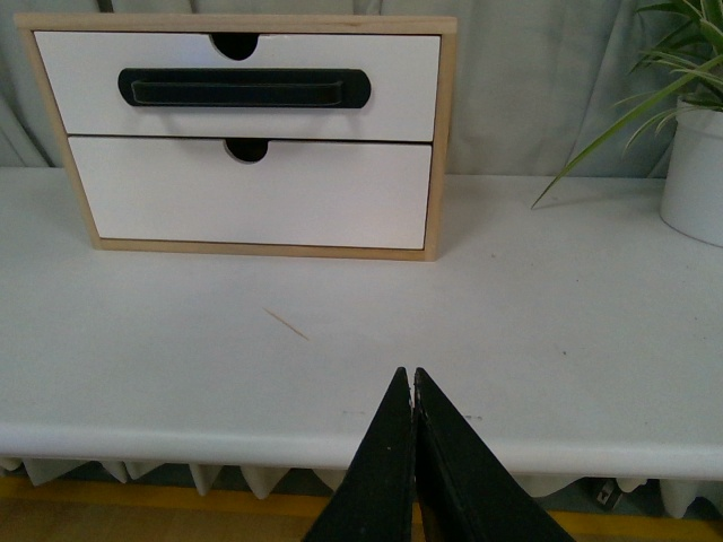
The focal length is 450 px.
Where does the black bar handle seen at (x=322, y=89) lie vertically with respect to the gripper's line of approach, according to the wrist camera in millimeters? Count down as positive.

-23

Is the black bar handle to the gripper's left or to its right?

left

Distance the end effector must still advance to draw even with the drawer seen at (x=312, y=192) in millimeters?

313

Give the horizontal offset in the image from the fingertips to the drawer seen at (x=312, y=192). Measure in millimeters. Use signs: + is right.

-54

By how much should the gripper move forward to bring its tips level with the black bar handle in millimeters?

282

